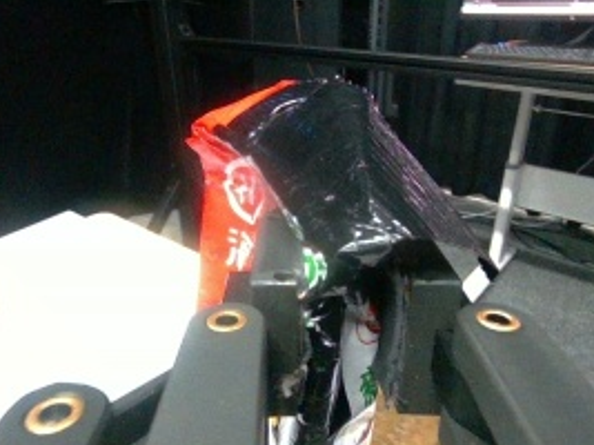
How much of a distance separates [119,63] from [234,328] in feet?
5.313

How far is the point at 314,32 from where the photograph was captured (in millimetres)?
1492

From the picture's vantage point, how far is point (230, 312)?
0.074m

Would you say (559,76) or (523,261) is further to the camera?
(523,261)

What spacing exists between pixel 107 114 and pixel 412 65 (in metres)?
0.962

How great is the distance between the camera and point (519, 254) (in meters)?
1.852

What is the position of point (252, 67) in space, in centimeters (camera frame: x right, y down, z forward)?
(-14.1, -48.8, 152.5)

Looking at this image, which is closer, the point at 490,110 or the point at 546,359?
the point at 546,359

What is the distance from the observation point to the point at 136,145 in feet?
5.429

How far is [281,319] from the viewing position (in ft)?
0.259

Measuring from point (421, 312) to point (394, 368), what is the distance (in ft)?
0.040

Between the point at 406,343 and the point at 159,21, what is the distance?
1635mm

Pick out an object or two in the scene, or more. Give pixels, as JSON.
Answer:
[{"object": "black-and-red pouch", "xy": [317, 167]}]

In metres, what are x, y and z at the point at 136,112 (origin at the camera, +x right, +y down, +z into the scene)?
(-0.540, -0.371, 1.615)

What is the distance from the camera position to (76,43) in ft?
4.473

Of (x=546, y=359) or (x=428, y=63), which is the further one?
(x=428, y=63)

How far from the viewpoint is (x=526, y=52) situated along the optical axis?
4.345 ft

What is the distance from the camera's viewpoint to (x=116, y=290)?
579 mm
